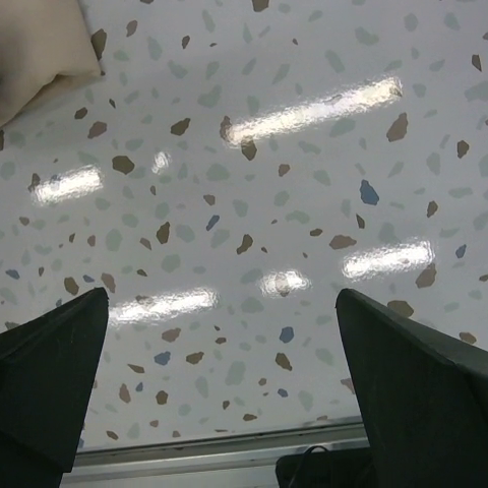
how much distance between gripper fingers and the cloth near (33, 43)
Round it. approximately 29 cm
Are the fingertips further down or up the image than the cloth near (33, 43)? down
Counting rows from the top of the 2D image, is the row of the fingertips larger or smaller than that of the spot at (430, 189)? larger
